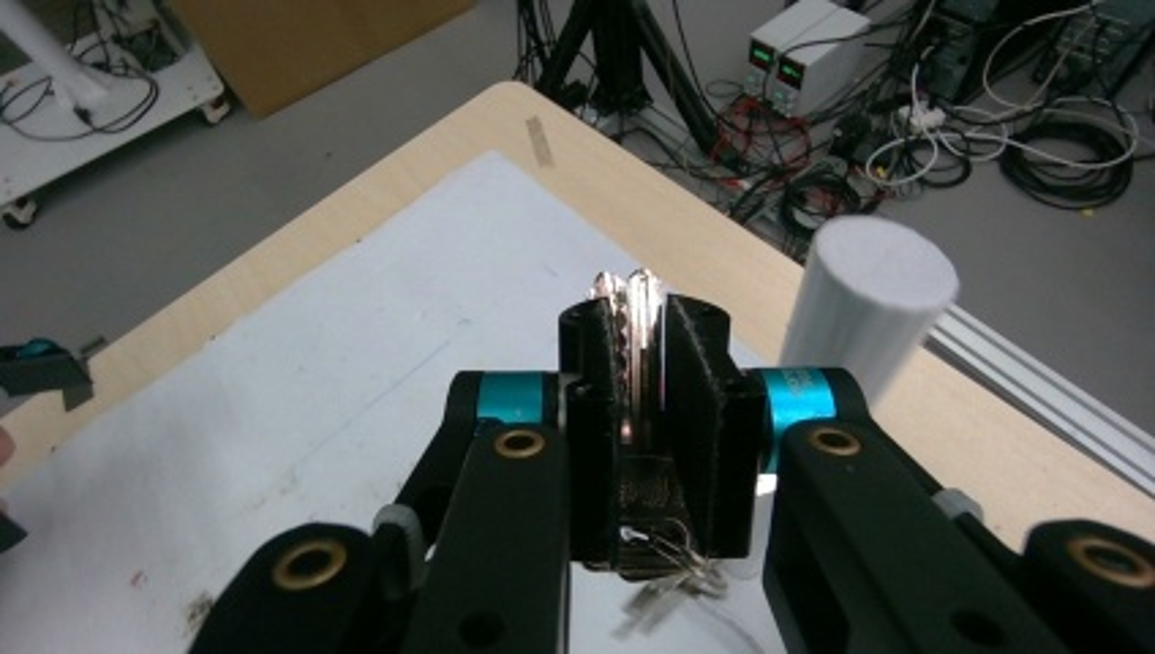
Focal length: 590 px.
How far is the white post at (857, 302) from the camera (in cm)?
8.2
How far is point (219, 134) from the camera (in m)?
1.660
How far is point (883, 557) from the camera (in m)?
0.053
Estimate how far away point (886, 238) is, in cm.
8.7
